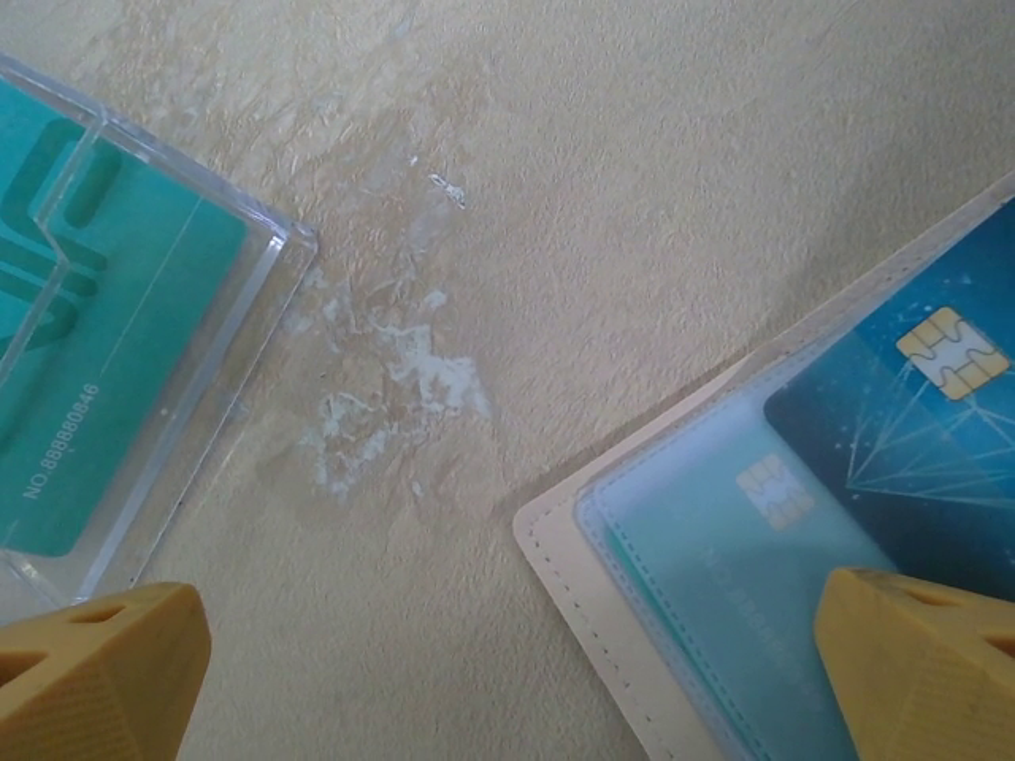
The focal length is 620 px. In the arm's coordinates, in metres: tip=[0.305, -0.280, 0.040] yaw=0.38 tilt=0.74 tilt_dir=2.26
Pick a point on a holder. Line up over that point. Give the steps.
Holder: pixel (555, 555)
Where the gripper would land: (538, 589)
Offset right in the picture ≈ 0.004 m
Offset up in the picture ≈ 0.006 m
Picture right, in the arm's axes = (cos(yaw), sin(yaw)) = (cos(0.38), sin(0.38)) = (0.929, 0.371)
Picture up, in the arm's axes = (-sin(yaw), cos(yaw)) = (-0.371, 0.929)
Move = offset right * picture right + offset up * picture up = 0.004 * (0.929, 0.371) + 0.006 * (-0.371, 0.929) = (0.001, 0.007) m
Goal = tip + move = (0.305, -0.280) + (0.001, 0.007) = (0.306, -0.273) m
Distance to move = sqrt(0.001^2 + 0.007^2) = 0.007 m
Lined up already (within 0.02 m)? 0.007 < 0.02, so yes
